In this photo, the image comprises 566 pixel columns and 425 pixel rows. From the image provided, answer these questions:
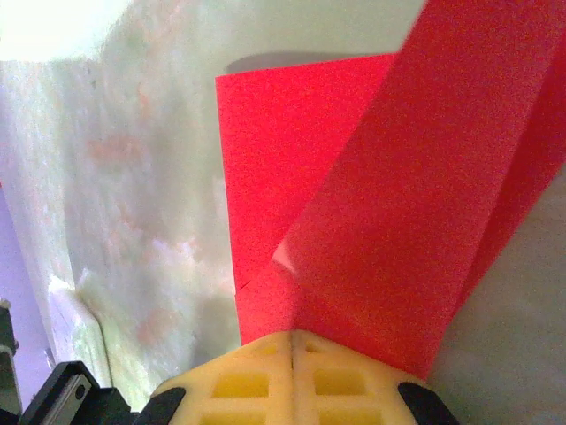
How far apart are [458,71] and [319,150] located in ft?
0.094

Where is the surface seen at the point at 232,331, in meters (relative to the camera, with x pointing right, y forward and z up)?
(-0.019, 0.120, -0.041)

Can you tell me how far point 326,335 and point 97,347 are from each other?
9.77 inches

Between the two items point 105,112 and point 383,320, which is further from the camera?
point 105,112

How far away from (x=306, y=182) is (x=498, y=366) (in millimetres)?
49

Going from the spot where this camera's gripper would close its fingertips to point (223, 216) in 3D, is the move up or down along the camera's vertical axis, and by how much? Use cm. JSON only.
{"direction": "up", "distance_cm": 3.5}

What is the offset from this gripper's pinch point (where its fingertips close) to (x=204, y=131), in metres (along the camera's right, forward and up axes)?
(-0.026, 0.011, 0.061)

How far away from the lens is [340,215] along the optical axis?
69 millimetres

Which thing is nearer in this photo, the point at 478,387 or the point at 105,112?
the point at 478,387

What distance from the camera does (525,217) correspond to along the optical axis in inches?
1.99

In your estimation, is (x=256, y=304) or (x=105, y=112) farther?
(x=105, y=112)

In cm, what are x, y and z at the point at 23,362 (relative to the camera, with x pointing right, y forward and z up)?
(-46.9, 61.0, -26.7)

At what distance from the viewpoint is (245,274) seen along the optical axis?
99 millimetres

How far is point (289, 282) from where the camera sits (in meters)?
0.085

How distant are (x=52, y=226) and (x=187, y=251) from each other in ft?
0.811

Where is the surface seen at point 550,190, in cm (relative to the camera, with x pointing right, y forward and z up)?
(3.7, 4.8, 0.3)

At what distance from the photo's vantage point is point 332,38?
0.066 meters

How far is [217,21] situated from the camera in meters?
0.088

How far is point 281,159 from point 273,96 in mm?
14

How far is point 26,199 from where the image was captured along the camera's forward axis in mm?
378

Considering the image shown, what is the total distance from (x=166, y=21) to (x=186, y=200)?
0.187 feet

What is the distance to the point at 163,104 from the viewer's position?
0.386 ft

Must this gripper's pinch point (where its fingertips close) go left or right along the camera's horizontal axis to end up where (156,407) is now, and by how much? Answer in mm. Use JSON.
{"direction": "left", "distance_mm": 24}

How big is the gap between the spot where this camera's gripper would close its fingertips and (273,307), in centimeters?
1.2

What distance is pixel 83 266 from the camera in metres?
0.257

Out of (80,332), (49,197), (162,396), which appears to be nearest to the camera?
(162,396)

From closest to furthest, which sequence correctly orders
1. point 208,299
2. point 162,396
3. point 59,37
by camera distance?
point 162,396, point 208,299, point 59,37
